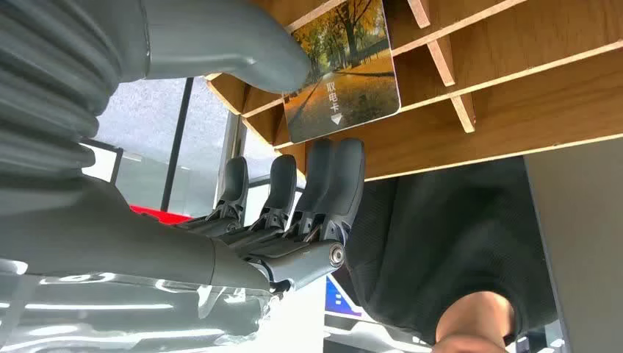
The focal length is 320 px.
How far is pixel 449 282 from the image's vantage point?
1.690 ft

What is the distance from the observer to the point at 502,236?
501 millimetres

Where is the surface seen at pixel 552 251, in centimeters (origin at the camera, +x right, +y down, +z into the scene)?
(11.1, 3.2, 14.4)

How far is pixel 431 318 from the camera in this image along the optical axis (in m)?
0.520

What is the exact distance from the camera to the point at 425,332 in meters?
0.523

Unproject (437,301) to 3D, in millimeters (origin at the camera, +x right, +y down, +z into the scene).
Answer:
(210, 200, 519)

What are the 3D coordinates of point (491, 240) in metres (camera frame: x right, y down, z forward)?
(0.289, 0.096, 0.502)

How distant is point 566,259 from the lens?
0.459ft

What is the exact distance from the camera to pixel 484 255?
0.503 meters

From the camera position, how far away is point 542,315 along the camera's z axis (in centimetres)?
49.0

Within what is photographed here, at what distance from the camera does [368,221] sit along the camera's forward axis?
580mm

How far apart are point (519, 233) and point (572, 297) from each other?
1.405 feet

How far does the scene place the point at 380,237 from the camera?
1.899ft
